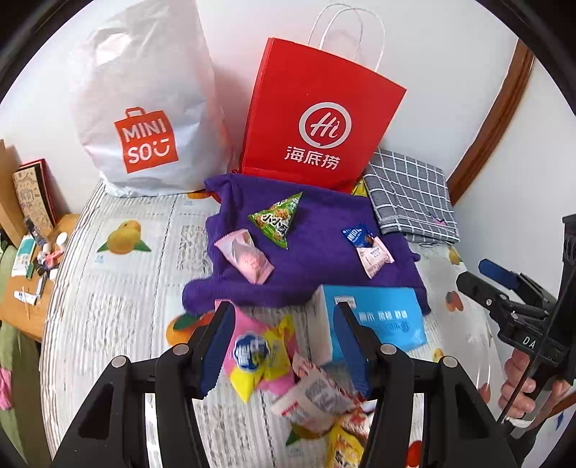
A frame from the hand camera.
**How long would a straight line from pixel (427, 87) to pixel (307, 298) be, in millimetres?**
559

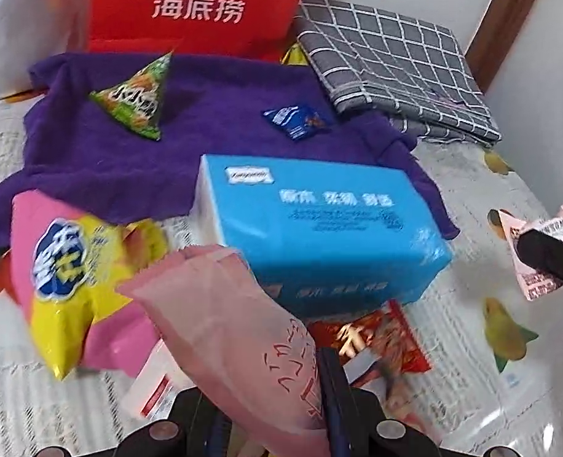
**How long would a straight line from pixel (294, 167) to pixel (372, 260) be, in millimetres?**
76

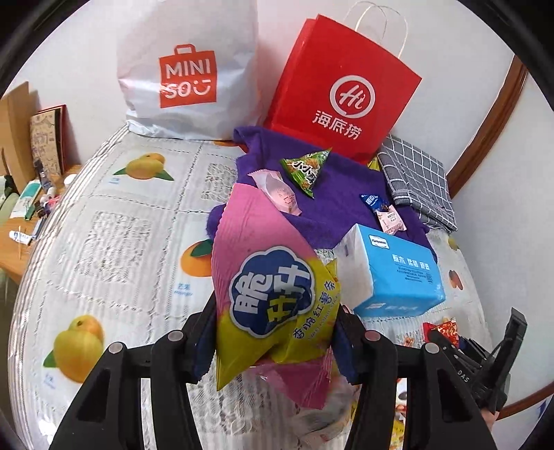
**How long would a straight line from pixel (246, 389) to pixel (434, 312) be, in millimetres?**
314

